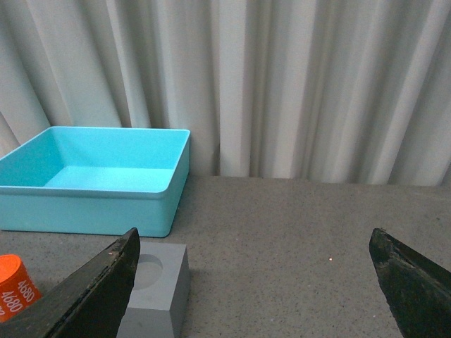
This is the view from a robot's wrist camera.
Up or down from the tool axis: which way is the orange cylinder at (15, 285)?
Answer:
To aim directly at the orange cylinder at (15, 285), the end effector must shift, in its own frame, down.
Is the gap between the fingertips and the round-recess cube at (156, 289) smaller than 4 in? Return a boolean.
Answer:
false
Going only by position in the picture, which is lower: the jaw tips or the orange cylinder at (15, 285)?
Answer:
The orange cylinder at (15, 285) is lower in the picture.
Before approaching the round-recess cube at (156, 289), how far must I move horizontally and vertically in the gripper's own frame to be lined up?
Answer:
To line the gripper up with the round-recess cube at (156, 289) in its own frame, it should move 83 mm to the left and 189 mm down.
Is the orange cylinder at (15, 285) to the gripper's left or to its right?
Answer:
From the hand's current position, the orange cylinder at (15, 285) is to the left.
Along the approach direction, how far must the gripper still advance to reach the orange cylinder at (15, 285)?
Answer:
The along-axis distance from the fingertips to the orange cylinder at (15, 285) works out to 131 mm.
